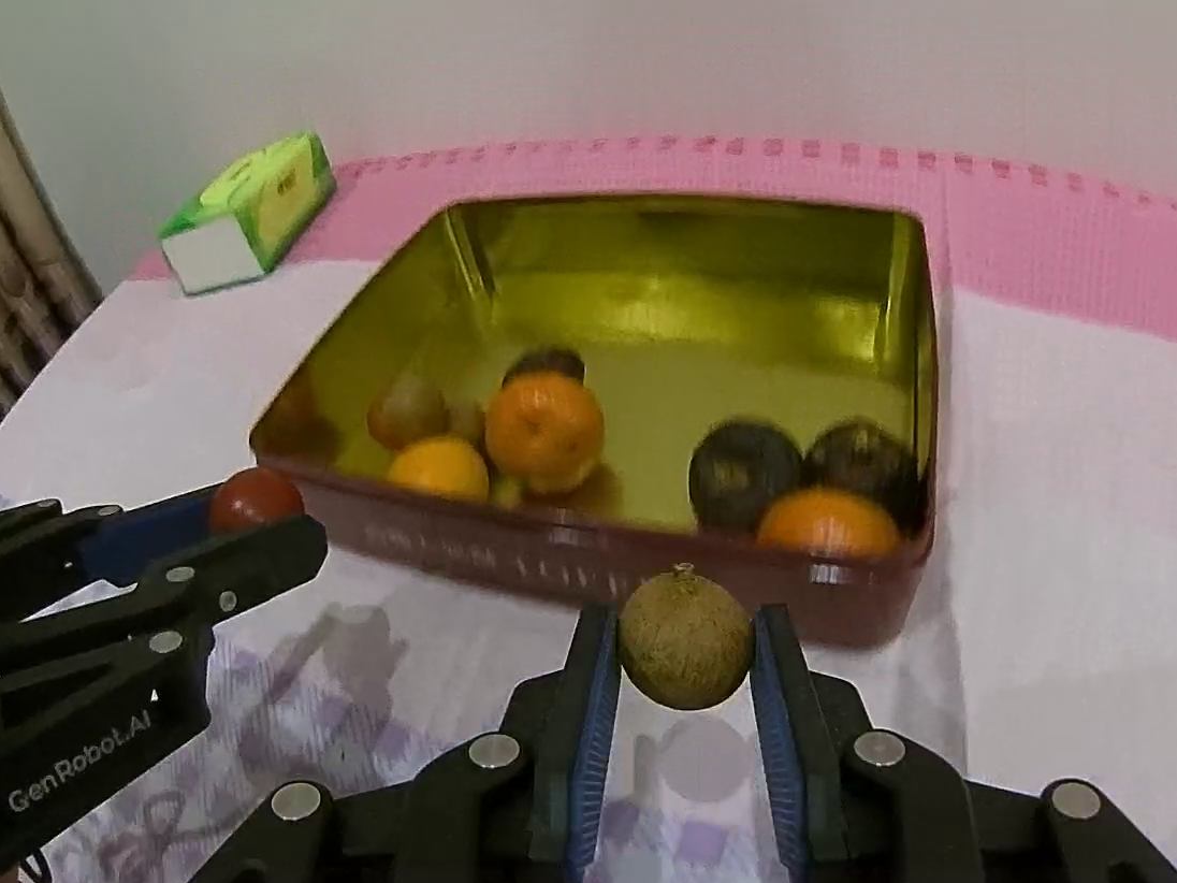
direction to move the red tomato @ [253, 497] to reach the orange @ [546, 420], left or right: right
To place the gold tray @ [700, 308] at the red tomato @ [253, 497], the robot would have to move it horizontally to the left in the image.
In image terms, the vertical direction the gold tray @ [700, 308] must move to reach the red tomato @ [253, 497] is down.
the red tomato @ [253, 497] is the destination; in depth from the camera, the gold tray @ [700, 308] goes closer
